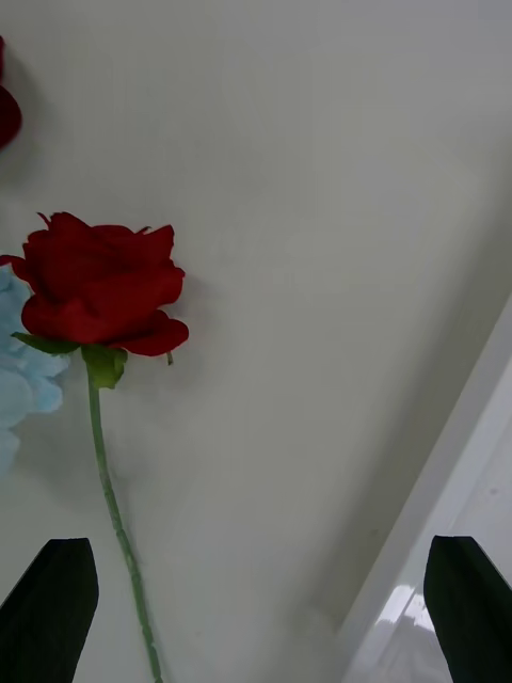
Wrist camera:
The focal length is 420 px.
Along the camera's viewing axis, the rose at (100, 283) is 185 millimetres out.
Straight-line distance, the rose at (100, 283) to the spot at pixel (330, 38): 170 millimetres.
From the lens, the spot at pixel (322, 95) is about 216 millimetres away.
